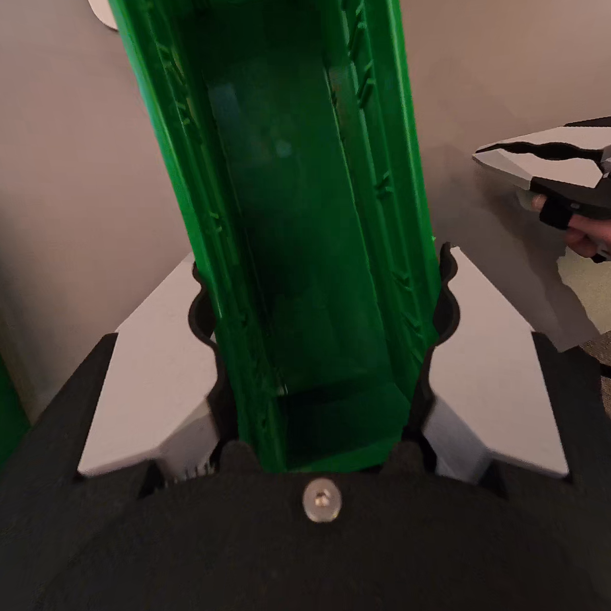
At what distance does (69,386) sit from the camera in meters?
0.076

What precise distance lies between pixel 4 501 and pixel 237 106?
0.193m

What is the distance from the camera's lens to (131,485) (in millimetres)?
60

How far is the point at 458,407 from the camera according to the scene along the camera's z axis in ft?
0.219

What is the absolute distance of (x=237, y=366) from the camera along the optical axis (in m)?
0.132

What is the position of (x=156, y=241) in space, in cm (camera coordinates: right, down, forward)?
(-14.0, -6.4, 31.2)

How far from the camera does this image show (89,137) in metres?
0.300

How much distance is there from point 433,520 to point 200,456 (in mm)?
48

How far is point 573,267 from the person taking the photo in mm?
317

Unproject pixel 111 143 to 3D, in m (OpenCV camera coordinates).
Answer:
(-0.181, -0.155, 0.301)

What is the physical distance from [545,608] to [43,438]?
3.32 inches

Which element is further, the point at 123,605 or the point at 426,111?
the point at 426,111

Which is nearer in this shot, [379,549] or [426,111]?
[379,549]

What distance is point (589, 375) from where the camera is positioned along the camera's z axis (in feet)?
1.232

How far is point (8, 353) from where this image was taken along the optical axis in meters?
0.323

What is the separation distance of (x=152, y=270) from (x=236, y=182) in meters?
0.168

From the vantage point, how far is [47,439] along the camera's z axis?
0.067 meters

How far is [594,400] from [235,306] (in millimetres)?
122

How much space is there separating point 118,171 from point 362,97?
10.32 inches

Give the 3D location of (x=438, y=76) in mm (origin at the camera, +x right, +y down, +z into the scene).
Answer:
(135, -233, 295)
